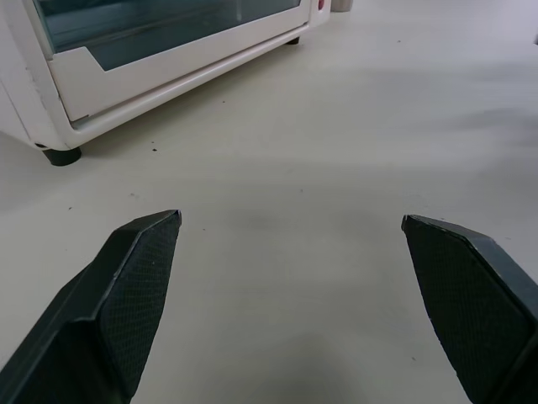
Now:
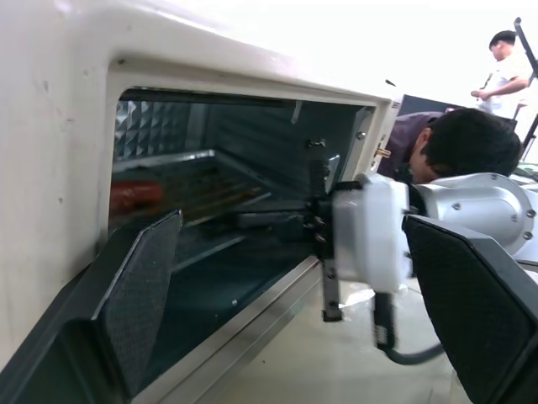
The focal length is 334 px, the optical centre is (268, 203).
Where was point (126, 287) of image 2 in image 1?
on the gripper
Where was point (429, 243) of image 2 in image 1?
on the gripper
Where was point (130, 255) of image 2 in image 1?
on the gripper
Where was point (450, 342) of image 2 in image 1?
on the gripper
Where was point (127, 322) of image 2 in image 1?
on the gripper
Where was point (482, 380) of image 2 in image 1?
on the gripper
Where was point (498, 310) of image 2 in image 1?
on the gripper
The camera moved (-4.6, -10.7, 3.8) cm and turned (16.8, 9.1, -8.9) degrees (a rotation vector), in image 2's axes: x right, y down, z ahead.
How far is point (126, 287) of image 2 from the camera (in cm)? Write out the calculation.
In image 1: it moves with the camera, so can't triangulate
Estimated depth ≈ 6.5 cm
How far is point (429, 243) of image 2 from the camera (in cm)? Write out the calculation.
In image 1: it moves with the camera, so can't triangulate
Estimated depth ≈ 8.8 cm
